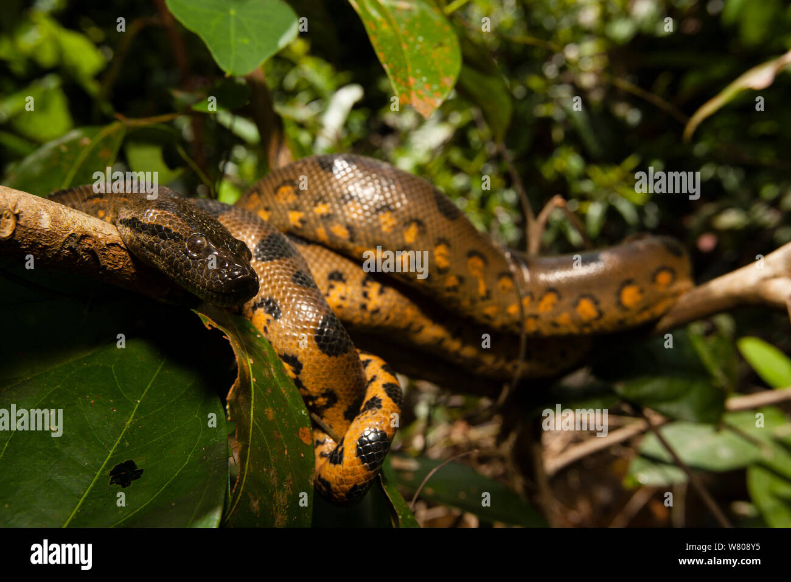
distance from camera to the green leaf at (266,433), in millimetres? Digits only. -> 236
